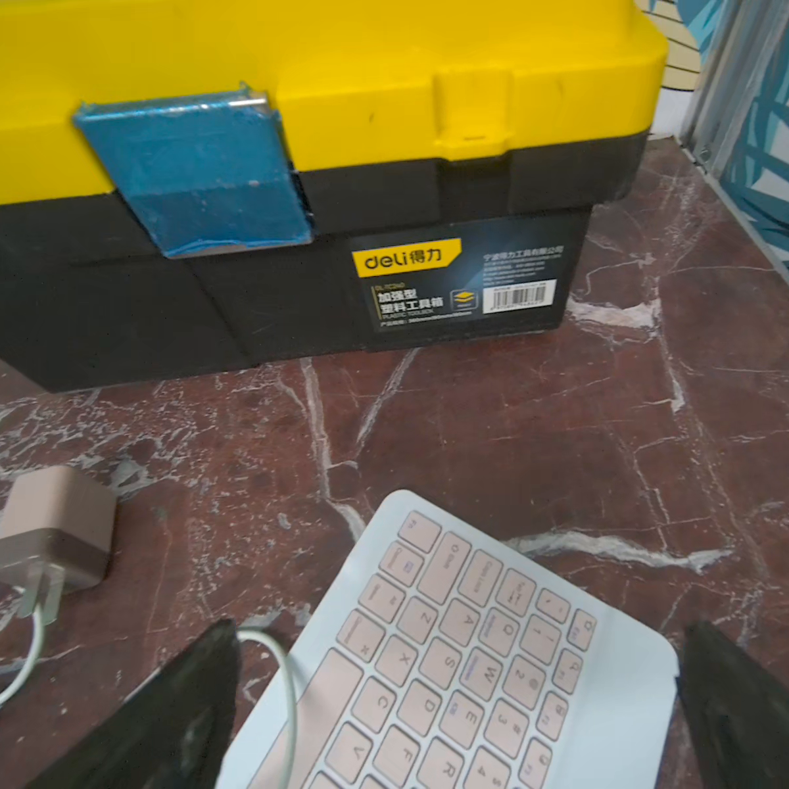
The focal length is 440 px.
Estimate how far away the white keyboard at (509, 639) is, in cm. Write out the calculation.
True size: about 16.3 cm
Opposite edges: (298, 639), (665, 639)
Apparent size = 665 - 298 = 367 px
Distance = focal length * true size / apparent size = 440 * 16.3 / 367 = 19.5 cm
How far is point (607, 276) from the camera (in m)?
0.322
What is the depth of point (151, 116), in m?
0.151
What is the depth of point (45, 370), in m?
0.258
